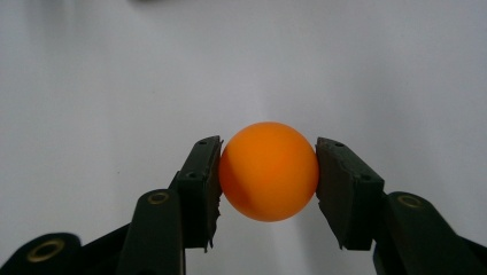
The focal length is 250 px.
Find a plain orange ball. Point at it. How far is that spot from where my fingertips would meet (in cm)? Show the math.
Where the fingertips would meet: pixel (262, 151), depth ~ 11.2 cm
Plain orange ball: pixel (268, 172), depth ~ 7.0 cm
Forward = object depth - fingertip depth = 7.0 - 11.2 = -4.2 cm
Right of the fingertips ~ -0.2 cm
Down from the fingertips ~ 0.3 cm
Straight-line distance = sqrt(forward**2 + right**2 + down**2) = sqrt((-4.2)**2 + (-0.2)**2 + 0.3**2) = 4.2 cm
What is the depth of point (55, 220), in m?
0.197
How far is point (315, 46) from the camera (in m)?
0.211
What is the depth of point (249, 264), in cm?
17.8
